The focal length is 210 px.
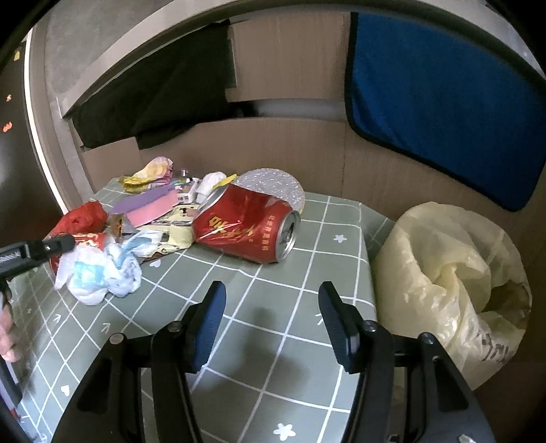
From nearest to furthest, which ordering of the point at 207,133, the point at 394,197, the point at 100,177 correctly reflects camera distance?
the point at 394,197 < the point at 207,133 < the point at 100,177

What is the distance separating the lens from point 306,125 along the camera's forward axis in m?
0.26

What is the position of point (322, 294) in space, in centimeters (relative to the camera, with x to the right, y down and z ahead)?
(2.7, 3.5, 11.0)

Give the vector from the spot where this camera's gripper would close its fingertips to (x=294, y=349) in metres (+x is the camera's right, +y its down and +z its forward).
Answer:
(0.016, 0.056, 0.016)

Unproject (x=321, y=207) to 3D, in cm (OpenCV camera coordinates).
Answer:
(6.9, -3.5, 29.3)

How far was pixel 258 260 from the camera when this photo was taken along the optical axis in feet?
0.67

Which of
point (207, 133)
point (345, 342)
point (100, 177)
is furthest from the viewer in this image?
point (100, 177)

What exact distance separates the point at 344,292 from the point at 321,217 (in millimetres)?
116

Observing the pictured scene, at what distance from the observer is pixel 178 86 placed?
253 mm

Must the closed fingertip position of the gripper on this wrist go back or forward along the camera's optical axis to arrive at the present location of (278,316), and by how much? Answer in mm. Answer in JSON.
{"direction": "forward", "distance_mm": 41}

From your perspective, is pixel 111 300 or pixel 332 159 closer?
pixel 111 300

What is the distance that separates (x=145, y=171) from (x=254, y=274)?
299mm

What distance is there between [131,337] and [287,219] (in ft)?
0.63

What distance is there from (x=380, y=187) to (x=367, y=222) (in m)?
0.06

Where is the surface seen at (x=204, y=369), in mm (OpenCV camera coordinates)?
(-53, 108, 132)

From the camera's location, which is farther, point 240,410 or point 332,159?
point 332,159

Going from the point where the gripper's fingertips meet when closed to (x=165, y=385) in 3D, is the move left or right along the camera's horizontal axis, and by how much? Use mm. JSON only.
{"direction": "left", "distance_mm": 33}

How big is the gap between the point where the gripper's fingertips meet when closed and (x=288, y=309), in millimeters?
57

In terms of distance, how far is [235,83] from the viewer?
24.4 centimetres

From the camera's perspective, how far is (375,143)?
0.764 ft

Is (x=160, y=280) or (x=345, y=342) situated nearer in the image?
(x=345, y=342)

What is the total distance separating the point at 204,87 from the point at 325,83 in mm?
173

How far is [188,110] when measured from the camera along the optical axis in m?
0.28

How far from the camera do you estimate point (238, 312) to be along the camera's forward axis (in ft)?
0.57

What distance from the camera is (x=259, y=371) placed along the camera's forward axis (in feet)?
0.43

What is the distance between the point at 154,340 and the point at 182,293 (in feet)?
0.45

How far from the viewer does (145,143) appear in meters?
0.37
